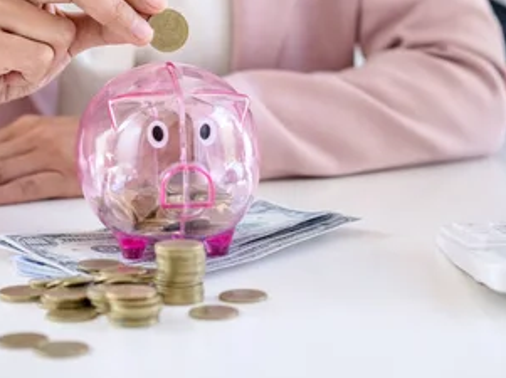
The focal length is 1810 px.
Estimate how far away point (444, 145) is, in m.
1.296
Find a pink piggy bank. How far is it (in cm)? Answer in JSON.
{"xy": [168, 157], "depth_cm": 96.5}
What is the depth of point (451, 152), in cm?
130.5
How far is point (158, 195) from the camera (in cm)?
96.4
